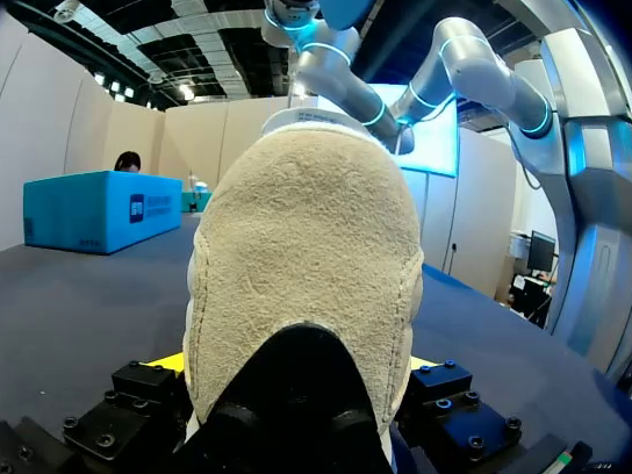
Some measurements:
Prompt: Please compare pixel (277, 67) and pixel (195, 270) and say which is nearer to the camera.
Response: Of pixel (277, 67) and pixel (195, 270), the one in front from the camera's view is pixel (195, 270).

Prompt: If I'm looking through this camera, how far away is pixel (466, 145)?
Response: The depth of pixel (466, 145) is 2.07 m.

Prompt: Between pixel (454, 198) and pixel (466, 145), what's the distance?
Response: The direct distance between pixel (454, 198) and pixel (466, 145) works out to 0.59 m.

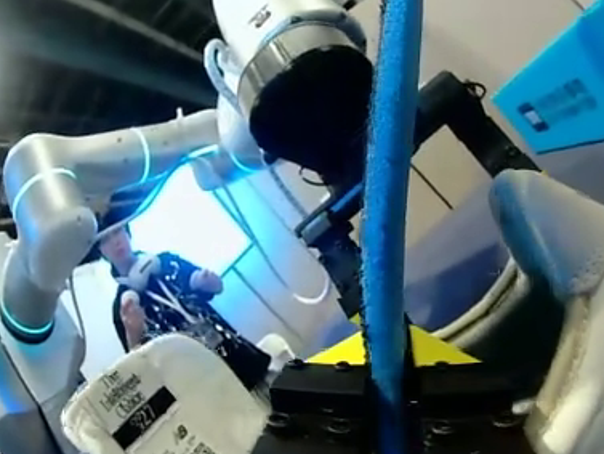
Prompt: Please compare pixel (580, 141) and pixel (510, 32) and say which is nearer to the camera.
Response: Of pixel (580, 141) and pixel (510, 32), the one in front from the camera's view is pixel (580, 141).

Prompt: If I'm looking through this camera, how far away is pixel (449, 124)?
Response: The depth of pixel (449, 124) is 0.16 m.

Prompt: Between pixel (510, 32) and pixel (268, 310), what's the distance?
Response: The direct distance between pixel (510, 32) and pixel (268, 310) works out to 2.08 m.

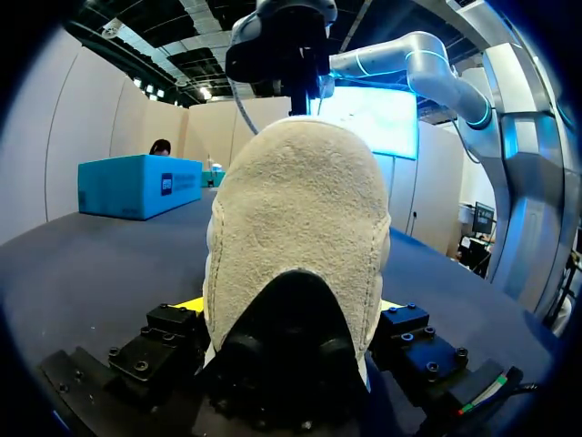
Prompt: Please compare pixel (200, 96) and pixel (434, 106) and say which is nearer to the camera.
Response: Of pixel (200, 96) and pixel (434, 106), the one in front from the camera's view is pixel (434, 106).

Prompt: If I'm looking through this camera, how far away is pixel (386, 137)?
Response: The depth of pixel (386, 137) is 1.38 m.

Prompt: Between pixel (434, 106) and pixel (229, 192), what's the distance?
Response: The direct distance between pixel (434, 106) and pixel (229, 192) works out to 3.75 m.

